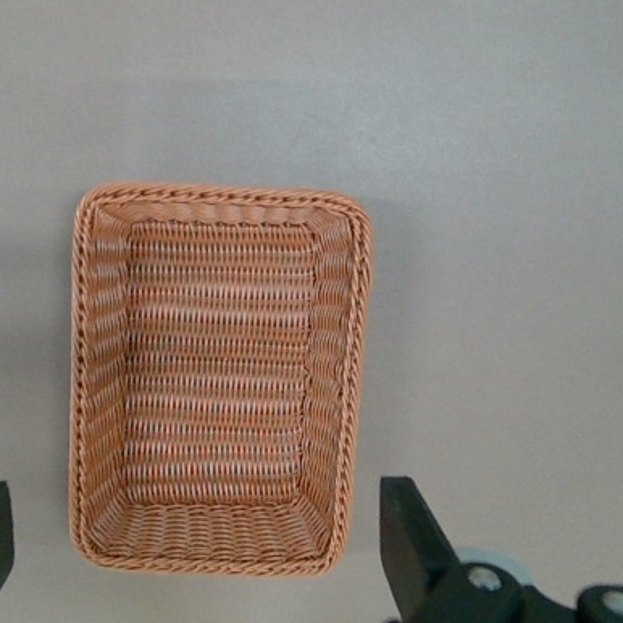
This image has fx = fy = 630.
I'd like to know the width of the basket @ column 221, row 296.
24.3 centimeters

